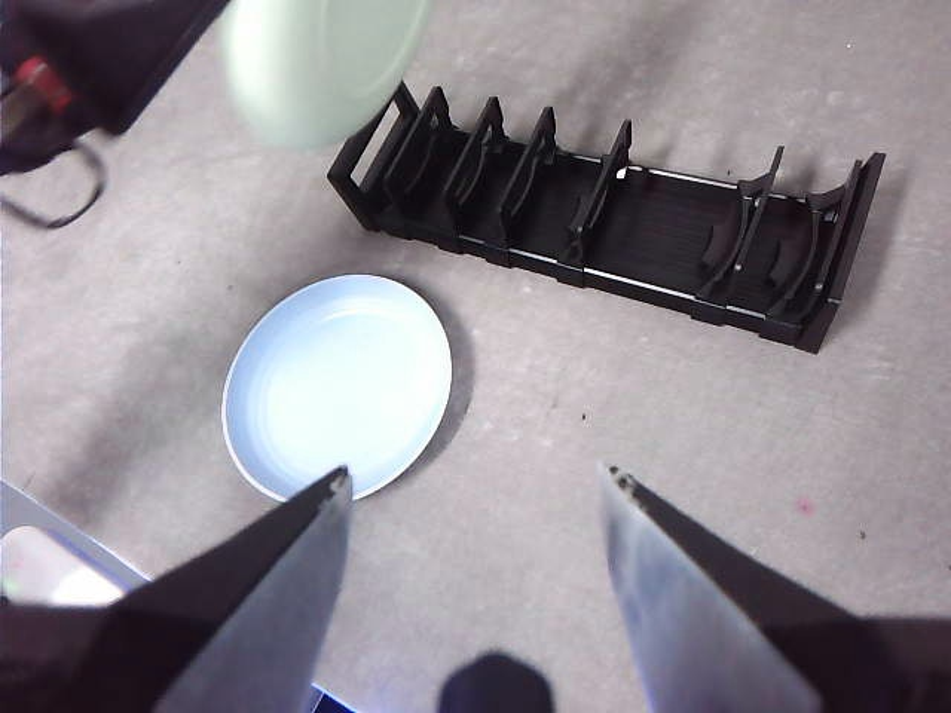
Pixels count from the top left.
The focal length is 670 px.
Could you estimate how far the rack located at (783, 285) is from the camera?
Answer:
49.0 cm
Sideways adjustment for the rack?
Answer:
right 21.7 cm
